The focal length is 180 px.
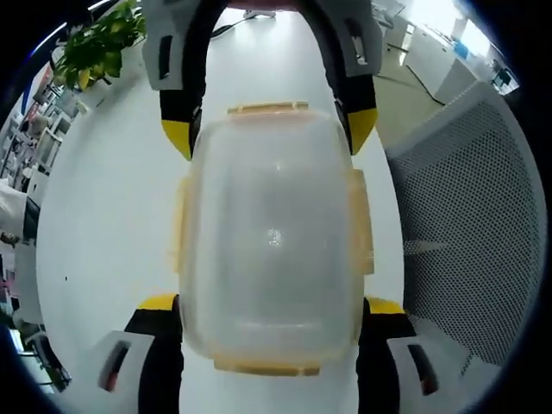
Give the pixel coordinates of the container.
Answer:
[272, 237]

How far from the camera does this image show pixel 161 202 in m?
0.190

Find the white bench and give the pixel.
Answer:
(103, 224)

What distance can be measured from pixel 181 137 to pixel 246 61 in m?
0.288

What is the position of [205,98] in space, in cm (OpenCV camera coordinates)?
(-10.7, -18.1, 23.2)

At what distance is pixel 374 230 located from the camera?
16.2 cm

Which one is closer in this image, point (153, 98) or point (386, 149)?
point (386, 149)

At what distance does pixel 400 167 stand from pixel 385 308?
17.3cm

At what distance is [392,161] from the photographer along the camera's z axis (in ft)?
0.593

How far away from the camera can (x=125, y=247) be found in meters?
0.180

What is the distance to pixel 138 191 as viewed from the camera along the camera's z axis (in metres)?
0.199

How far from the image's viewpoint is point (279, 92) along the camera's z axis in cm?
22.0

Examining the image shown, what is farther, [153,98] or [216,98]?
[153,98]

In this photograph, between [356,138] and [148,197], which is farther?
[148,197]

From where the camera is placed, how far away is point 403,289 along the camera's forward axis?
0.142 meters

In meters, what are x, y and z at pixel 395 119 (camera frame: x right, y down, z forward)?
(1.014, -0.783, 1.117)

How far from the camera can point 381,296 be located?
5.65 inches

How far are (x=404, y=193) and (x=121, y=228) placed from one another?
1.230 ft

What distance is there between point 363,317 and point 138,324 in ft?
0.354
